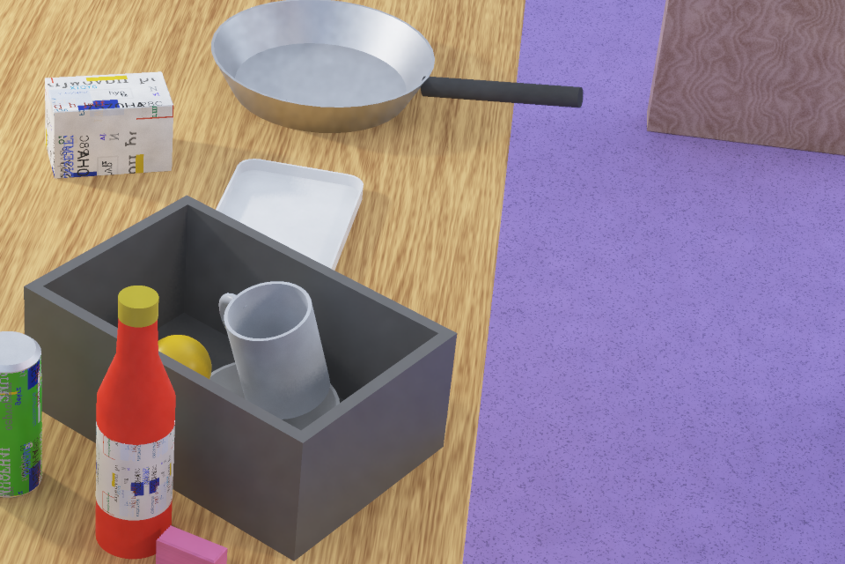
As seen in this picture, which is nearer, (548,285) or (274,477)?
(274,477)

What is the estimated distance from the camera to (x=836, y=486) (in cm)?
304.8

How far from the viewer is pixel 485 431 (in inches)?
121.27

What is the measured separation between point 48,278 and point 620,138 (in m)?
2.071

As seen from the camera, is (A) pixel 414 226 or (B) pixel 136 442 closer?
(B) pixel 136 442

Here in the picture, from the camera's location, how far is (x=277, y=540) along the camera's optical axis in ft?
5.759

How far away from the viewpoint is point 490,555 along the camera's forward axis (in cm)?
286.5

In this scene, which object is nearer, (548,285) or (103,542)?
(103,542)

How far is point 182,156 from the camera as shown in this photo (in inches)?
88.36

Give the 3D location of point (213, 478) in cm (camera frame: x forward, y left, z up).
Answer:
(177.3, 16.8, -15.7)

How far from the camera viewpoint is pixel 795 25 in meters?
3.676

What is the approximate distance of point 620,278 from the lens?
11.256 ft

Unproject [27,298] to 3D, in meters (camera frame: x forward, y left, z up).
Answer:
(1.827, 0.327, -0.013)

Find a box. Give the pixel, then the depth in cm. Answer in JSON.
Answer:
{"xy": [108, 124], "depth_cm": 216.9}

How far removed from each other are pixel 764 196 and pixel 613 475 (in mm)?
826

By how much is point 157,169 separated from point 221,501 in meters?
0.532

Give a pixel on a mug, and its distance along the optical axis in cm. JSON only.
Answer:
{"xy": [282, 359], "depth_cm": 181.6}

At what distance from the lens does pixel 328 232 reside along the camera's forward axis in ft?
7.044

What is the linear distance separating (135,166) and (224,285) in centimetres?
29.0
